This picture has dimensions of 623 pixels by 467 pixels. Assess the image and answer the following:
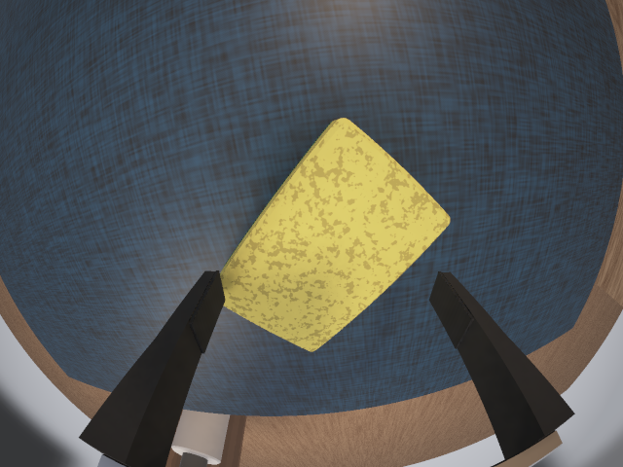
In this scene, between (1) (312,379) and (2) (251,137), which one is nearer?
(2) (251,137)

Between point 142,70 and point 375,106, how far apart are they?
4.75 inches

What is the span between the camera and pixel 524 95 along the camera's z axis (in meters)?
0.094

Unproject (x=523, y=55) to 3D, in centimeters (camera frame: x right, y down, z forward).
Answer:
(12.7, -10.6, 8.3)

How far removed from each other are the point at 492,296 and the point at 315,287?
145 millimetres

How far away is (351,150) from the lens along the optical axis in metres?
0.082

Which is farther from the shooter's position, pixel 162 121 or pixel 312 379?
pixel 312 379

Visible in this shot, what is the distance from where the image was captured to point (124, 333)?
16.4 centimetres

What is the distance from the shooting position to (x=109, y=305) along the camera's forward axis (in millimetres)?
151

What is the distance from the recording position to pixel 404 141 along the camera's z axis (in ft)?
0.357

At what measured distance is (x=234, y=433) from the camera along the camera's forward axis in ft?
3.543

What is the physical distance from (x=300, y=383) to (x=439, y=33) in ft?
0.844

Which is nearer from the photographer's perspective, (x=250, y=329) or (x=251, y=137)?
(x=251, y=137)

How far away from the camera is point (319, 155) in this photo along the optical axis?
0.083m

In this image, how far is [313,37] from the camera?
89mm

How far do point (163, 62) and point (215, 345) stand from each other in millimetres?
185

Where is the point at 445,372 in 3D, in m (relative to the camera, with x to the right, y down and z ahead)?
(0.127, 0.132, 0.188)
